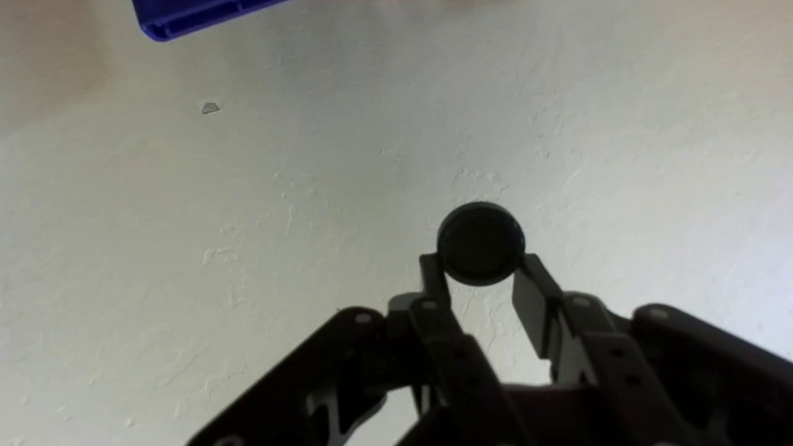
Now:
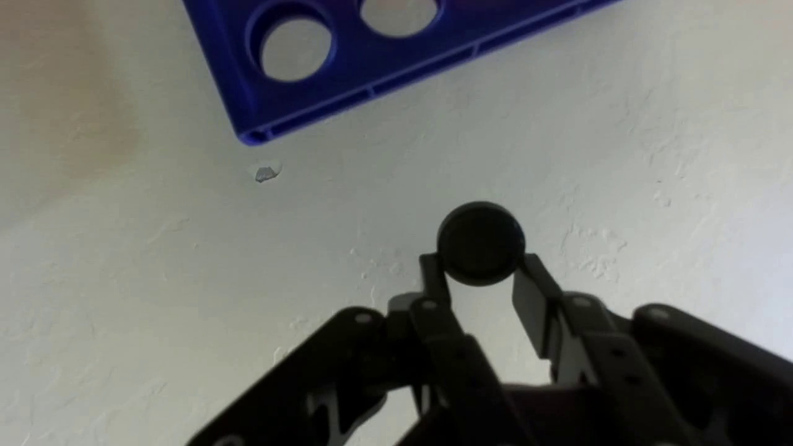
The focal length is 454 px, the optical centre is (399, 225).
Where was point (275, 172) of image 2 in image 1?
[218, 107]
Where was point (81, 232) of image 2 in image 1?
[56, 144]
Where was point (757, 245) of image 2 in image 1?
[622, 196]
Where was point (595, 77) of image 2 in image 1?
[491, 48]
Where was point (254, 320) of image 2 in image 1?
[191, 225]
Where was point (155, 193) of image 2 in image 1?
[119, 117]
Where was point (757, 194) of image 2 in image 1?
[625, 154]
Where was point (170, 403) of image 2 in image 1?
[116, 287]
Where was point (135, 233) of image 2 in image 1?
[100, 148]
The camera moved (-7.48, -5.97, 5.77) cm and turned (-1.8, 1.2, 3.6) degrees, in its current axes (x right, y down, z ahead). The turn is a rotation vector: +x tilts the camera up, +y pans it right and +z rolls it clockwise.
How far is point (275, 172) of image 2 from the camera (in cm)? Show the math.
Same point in image 1: (218, 107)
Lens distortion: small
With the camera's turn undone = (218, 107) rotated by (1.8, -1.2, -3.6) degrees = (198, 103)
Shift in x = 198 − 275 = -77 px
Pixels from centre = 198 − 399 = -201 px
Depth = (focal length × move right − pixels from centre × move ahead) ÷ shift = (454 × (-7.48) − (-201) × 5.77) ÷ (-77) = (-3395.92 − (-1159.77)) ÷ (-77) = -2236.15 ÷ (-77) = 29.0 cm
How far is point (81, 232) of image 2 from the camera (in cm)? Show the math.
Same point in image 1: (56, 144)
Lens distortion: small
With the camera's turn undone = (56, 144) rotated by (1.8, -1.2, -3.6) degrees = (34, 150)
Shift in y = 150 − 232 = -82 px
Pixels from centre = 150 − 225 = -75 px
Depth = (focal length × move down − pixels from centre × move ahead) ÷ shift = (454 × (-5.97) − (-75) × 5.77) ÷ (-82) = (-2710.38 − (-432.75)) ÷ (-82) = -2277.63 ÷ (-82) = 27.8 cm
